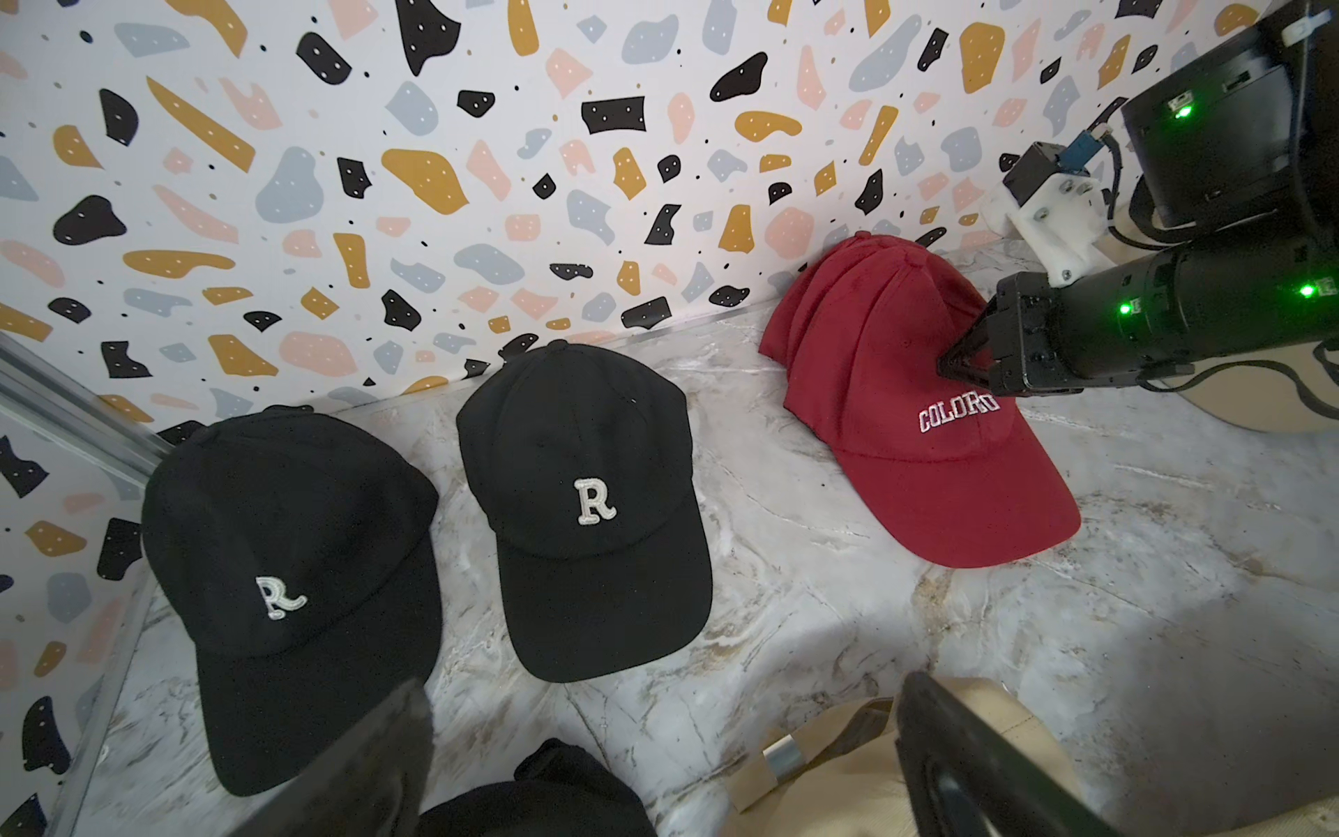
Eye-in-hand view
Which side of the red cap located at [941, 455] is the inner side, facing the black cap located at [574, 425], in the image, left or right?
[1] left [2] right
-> [1]
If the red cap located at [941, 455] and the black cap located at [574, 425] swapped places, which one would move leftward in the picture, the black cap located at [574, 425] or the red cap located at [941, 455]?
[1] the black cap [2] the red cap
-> [2]
